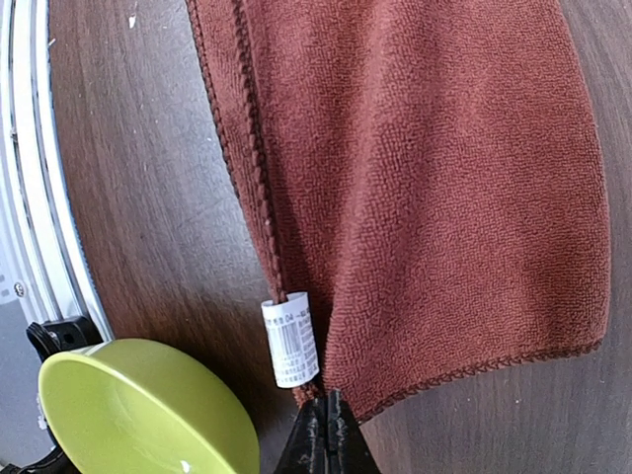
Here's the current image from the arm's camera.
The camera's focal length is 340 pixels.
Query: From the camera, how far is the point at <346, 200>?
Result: About 110 mm
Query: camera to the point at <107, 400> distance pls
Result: About 153 mm
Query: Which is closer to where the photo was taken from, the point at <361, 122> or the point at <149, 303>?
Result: The point at <361, 122>
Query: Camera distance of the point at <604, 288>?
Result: About 95 mm
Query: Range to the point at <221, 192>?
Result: About 126 mm
